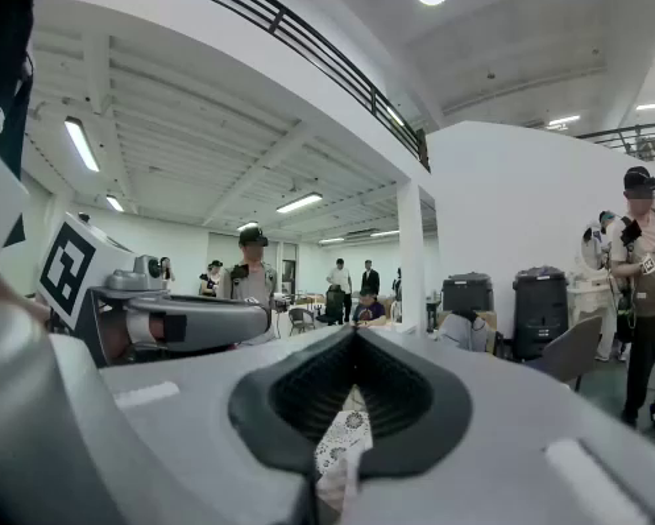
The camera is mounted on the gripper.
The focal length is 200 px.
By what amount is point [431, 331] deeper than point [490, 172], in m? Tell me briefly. About 1.12 meters further away.
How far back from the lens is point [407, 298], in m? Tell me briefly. The depth is 2.32 meters.
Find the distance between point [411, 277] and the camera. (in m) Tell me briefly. The camera is 2.30 meters from point [411, 277].
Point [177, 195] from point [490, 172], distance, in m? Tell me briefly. 5.62 meters or so.
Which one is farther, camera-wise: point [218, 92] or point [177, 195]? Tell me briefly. Farther: point [177, 195]
